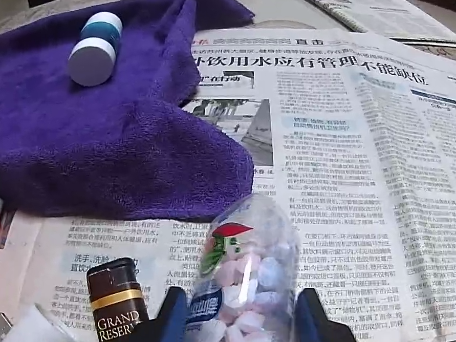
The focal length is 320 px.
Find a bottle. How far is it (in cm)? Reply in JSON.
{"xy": [239, 321], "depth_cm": 9.4}
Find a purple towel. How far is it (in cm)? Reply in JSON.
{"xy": [43, 154], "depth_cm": 12.4}
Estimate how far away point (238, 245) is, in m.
0.105
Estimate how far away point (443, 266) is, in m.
0.132
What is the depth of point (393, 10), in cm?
31.9
